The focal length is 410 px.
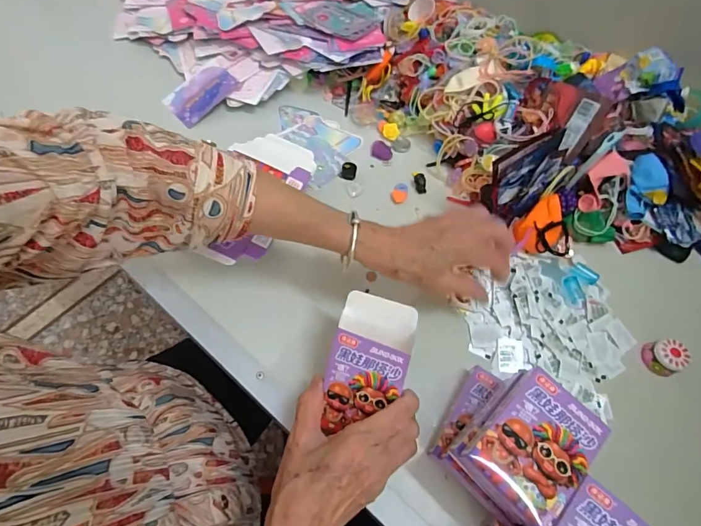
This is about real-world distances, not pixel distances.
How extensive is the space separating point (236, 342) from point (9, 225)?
0.700ft

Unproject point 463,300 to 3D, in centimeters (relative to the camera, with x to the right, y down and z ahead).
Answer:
(11.9, 4.0, 42.5)

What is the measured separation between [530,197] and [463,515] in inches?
12.56

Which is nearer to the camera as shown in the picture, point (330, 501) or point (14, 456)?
point (14, 456)

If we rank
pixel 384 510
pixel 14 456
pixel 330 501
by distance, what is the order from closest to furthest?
pixel 14 456, pixel 330 501, pixel 384 510

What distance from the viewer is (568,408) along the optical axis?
0.294 m

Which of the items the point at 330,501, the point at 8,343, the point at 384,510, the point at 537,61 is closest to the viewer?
the point at 8,343

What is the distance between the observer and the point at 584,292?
443 mm

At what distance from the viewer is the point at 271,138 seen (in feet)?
1.593

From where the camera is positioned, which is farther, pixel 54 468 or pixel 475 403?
pixel 475 403

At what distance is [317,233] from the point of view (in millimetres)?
334

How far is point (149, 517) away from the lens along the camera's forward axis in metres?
0.267

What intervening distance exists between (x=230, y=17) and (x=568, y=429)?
617 mm

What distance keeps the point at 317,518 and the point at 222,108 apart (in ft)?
1.573

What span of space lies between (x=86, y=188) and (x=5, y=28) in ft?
2.168

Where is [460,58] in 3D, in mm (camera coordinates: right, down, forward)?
(136, -252, 518)

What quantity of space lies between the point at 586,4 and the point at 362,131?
0.419 m

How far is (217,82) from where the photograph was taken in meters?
0.537

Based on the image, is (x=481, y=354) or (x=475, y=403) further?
(x=481, y=354)

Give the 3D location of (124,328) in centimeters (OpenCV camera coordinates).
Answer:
(-57.6, 17.0, 104.0)

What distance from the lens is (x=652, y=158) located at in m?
0.482

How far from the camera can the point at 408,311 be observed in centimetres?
33.4

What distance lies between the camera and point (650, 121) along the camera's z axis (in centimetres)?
48.0
